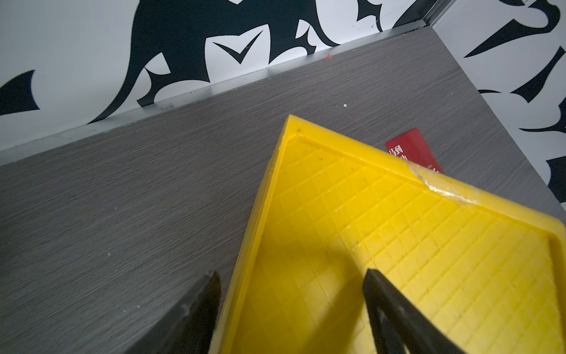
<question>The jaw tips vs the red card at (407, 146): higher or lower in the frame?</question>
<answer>The jaw tips are lower in the frame.</answer>
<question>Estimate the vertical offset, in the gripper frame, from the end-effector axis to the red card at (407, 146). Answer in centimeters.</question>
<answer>It's 5.7 centimeters down.</answer>
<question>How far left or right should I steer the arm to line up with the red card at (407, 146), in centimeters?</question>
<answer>About 24.9 centimeters to the right.</answer>
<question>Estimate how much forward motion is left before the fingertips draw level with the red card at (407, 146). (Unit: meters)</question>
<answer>0.327 meters from the fingertips.</answer>
